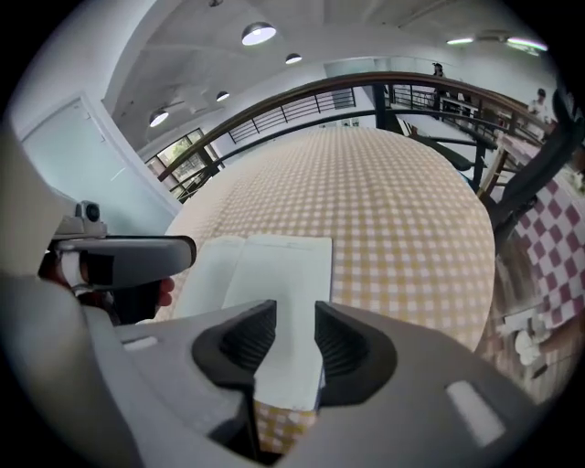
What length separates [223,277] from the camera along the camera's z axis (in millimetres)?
221

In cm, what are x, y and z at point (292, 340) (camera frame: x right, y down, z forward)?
(-0.3, 12.4, 13.4)

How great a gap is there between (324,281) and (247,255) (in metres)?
0.14

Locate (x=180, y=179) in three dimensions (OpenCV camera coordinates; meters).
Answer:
(-4.829, -2.238, 4.643)

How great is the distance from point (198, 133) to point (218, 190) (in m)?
7.34

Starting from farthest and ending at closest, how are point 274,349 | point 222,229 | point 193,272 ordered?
point 222,229
point 193,272
point 274,349

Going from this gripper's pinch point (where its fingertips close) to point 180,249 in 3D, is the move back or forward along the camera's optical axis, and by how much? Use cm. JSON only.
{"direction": "back", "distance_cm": 2.3}

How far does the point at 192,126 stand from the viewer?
13.546ft

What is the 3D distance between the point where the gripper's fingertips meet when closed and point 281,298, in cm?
7.1

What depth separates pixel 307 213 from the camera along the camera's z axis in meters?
0.24

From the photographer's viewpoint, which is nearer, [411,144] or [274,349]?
[274,349]

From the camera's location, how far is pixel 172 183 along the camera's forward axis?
442.1cm

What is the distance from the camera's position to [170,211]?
1291 millimetres

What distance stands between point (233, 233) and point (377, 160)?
14.71 inches

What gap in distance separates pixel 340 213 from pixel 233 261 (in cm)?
20.5

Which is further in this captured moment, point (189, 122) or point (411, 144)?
point (189, 122)

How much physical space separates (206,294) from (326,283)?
0.691 feet

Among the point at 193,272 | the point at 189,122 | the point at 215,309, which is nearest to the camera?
the point at 215,309

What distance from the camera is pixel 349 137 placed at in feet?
1.33

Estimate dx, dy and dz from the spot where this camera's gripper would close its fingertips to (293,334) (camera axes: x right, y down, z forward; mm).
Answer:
(6, 64, 31)

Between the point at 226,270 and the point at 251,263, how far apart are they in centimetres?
5.7

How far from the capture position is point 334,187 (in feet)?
0.87

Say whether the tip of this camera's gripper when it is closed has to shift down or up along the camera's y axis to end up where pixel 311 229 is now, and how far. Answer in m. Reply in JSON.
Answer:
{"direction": "up", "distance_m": 0.057}

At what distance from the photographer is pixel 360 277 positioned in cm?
15.3

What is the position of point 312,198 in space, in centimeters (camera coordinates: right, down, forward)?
(3.5, -6.6, 26.6)

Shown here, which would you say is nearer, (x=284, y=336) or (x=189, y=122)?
(x=284, y=336)

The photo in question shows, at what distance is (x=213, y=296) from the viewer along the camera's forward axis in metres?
0.20
